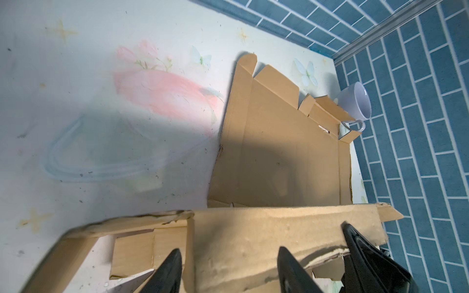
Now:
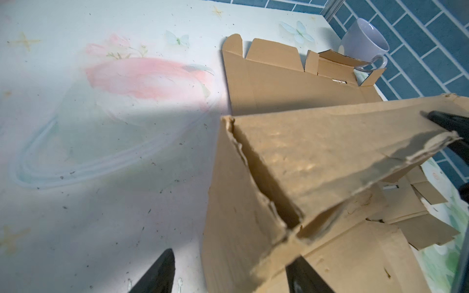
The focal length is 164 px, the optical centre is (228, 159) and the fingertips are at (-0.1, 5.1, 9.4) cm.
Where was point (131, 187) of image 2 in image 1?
[135, 193]
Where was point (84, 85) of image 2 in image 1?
[110, 90]
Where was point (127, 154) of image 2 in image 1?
[137, 164]
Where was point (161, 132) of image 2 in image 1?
[168, 150]
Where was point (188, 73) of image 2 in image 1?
[203, 96]
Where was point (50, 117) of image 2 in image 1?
[78, 117]
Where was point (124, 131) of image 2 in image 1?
[138, 142]
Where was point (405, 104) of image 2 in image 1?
[337, 210]
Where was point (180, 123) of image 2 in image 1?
[186, 143]
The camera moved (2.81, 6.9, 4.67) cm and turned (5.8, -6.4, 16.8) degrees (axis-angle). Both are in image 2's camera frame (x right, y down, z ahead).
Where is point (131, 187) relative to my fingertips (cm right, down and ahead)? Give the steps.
In image 1: (135, 193)
Lens distortion: small
With the camera's turn undone = (135, 193) rotated by (-5.8, 6.4, -16.8) degrees = (171, 231)
Shift in y = 231 − 187 = 44 px
Pixels from centre = 231 − 159 = 72 px
Depth = (focal length × move down − pixels from centre × move ahead) / shift = (164 × 6.9 − 72 × 4.67) / 44 = (1131.6 − 336.24) / 44 = 795.36 / 44 = 18.1 cm
Right of the camera ≈ -10.7 cm
Down from the camera ≈ 2.8 cm
Offset = (right, down, depth) − fingertips = (-10.7, 2.8, 18.1) − (-0.1, 5.1, 9.4) = (-10.6, -2.3, 8.7) cm
Between the fingers? no
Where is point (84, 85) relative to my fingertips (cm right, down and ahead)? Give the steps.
In image 1: (110, 90)
Lens distortion: small
With the camera's turn undone = (110, 90) rotated by (-5.8, 6.4, -16.8) degrees = (127, 143)
Shift in y = 143 − 85 = 58 px
Pixels from centre = 143 − 159 = -16 px
Depth = (focal length × move down − pixels from centre × move ahead) / shift = (164 × 6.9 − (-16) × 4.67) / 58 = (1131.6 − (-74.72)) / 58 = 1206.32 / 58 = 20.8 cm
Right of the camera ≈ -18.2 cm
Down from the camera ≈ -8.9 cm
Offset = (right, down, depth) − fingertips = (-18.2, -8.9, 20.8) − (-0.1, 5.1, 9.4) = (-18.1, -14.0, 11.4) cm
Between the fingers? no
